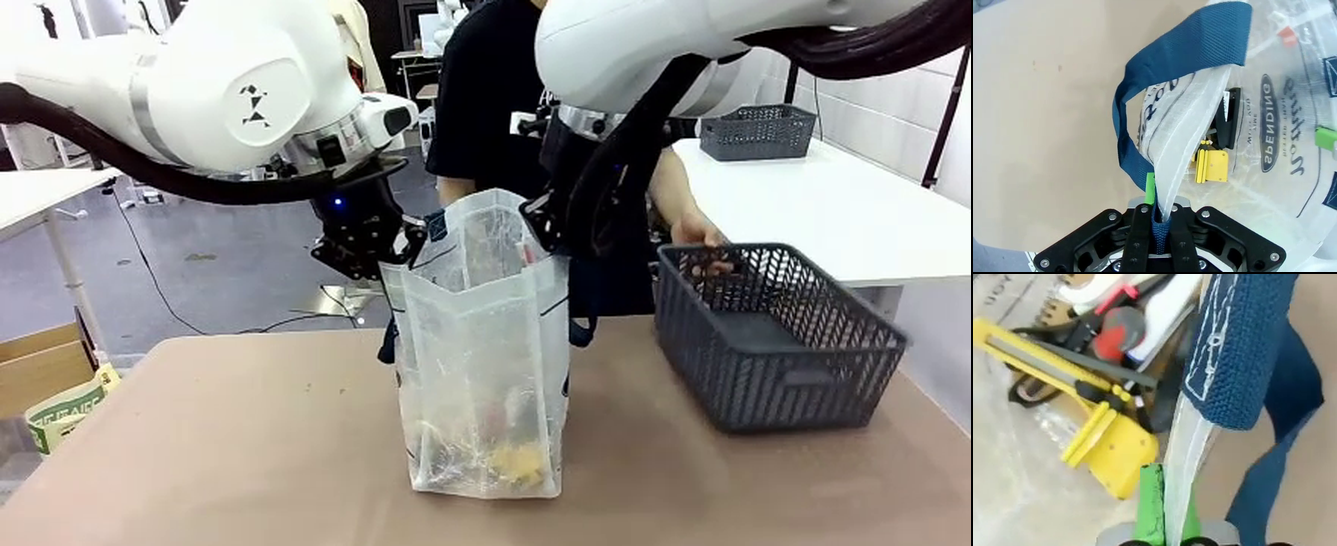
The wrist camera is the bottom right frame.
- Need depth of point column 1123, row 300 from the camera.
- That's 36.4 centimeters.
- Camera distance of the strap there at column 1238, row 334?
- It's about 9.5 centimeters away.
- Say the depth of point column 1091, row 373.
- Maybe 35.4 centimeters.
